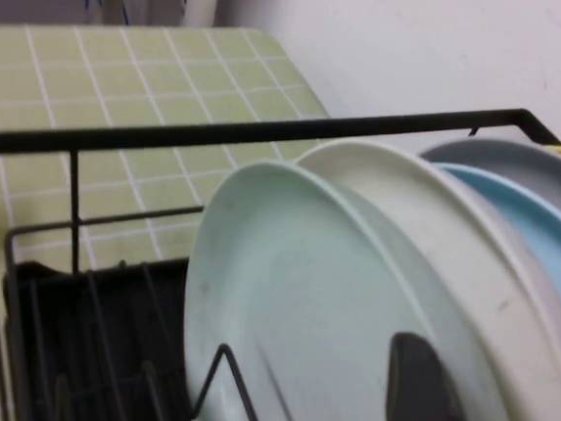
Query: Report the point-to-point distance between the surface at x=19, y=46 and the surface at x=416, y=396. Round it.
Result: 50cm
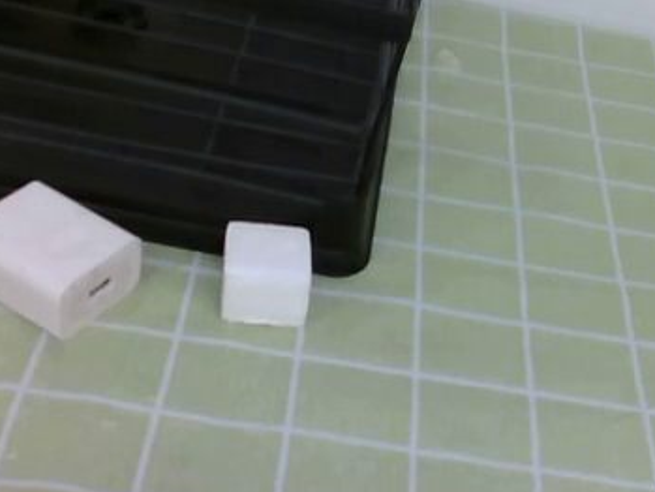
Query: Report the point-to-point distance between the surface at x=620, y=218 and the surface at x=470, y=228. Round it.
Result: 8cm
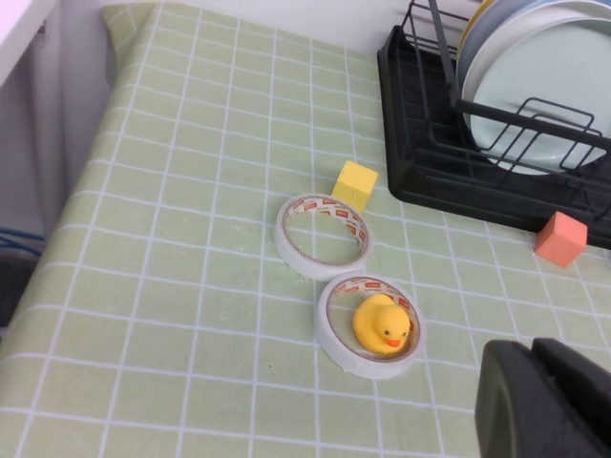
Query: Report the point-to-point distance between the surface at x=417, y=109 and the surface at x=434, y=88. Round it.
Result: 7cm
